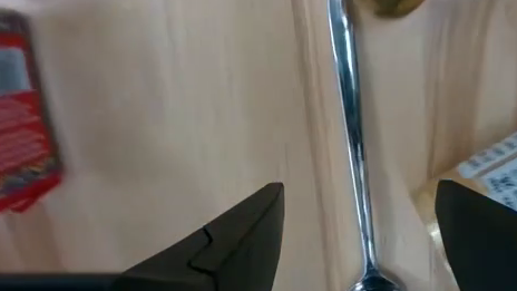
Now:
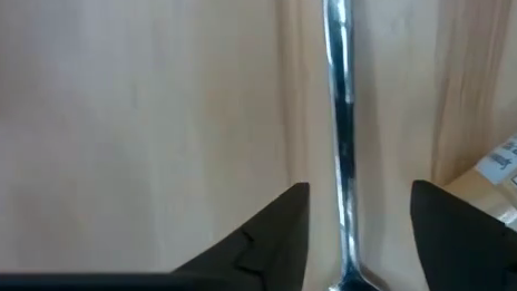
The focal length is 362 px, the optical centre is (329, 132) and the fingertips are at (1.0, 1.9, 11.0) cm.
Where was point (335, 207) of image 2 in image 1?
[354, 211]
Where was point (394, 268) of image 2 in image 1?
[405, 264]
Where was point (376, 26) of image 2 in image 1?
[376, 76]
